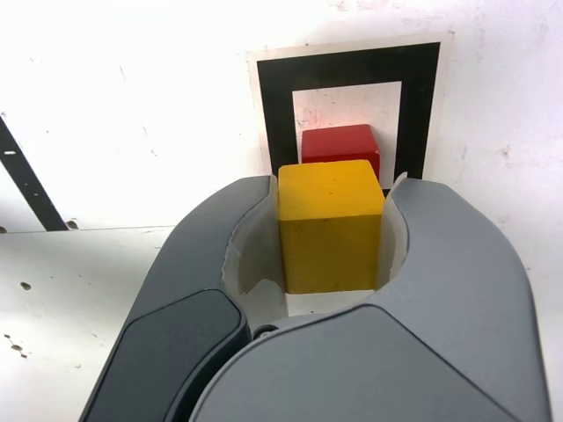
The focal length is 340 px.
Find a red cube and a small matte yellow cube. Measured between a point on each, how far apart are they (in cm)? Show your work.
Red cube: at (345, 142), depth ≈ 18.9 cm
Small matte yellow cube: at (331, 201), depth ≈ 12.3 cm
Offset across the image ≈ 3.9 cm
Depth offset = 18.9 - 12.3 = 6.6 cm
Total distance = √(offset across the image² + depth offset²) = √(3.9² + 6.6²) = 7.7 cm
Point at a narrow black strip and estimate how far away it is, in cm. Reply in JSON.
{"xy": [14, 162], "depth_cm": 23.9}
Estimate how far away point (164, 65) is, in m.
0.195
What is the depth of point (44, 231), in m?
0.275
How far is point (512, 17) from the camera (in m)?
0.170
